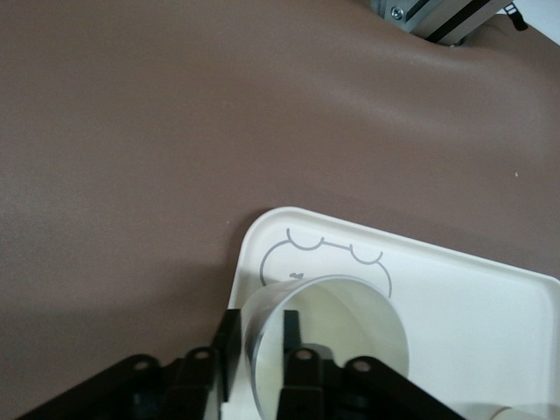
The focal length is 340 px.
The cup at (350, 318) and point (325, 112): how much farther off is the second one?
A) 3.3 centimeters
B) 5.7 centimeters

B

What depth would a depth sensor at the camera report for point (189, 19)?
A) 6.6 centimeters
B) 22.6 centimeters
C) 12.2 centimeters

B

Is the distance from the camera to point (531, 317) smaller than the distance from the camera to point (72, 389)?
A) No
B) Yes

A

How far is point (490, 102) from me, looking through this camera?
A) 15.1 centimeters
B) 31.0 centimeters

B

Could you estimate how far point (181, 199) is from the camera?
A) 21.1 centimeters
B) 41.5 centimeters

A

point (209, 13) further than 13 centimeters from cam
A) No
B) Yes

B

